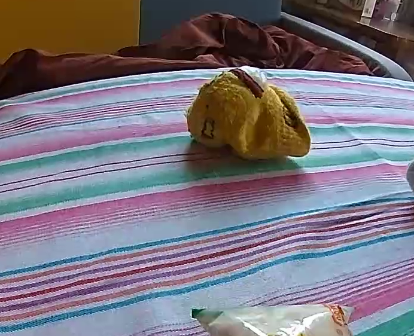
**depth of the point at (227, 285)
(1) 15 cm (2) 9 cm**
1

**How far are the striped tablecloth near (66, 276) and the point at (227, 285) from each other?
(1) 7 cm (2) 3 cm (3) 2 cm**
1

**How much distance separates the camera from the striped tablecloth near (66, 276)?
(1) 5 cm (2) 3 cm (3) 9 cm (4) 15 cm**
4

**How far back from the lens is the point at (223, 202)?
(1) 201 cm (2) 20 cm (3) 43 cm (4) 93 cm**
2

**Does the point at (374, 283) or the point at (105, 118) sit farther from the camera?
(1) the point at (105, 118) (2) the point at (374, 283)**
1

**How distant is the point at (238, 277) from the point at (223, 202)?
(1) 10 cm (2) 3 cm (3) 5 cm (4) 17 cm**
3

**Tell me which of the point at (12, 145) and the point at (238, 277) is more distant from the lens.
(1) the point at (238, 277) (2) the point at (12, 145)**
2

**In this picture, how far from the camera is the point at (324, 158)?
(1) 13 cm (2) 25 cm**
2

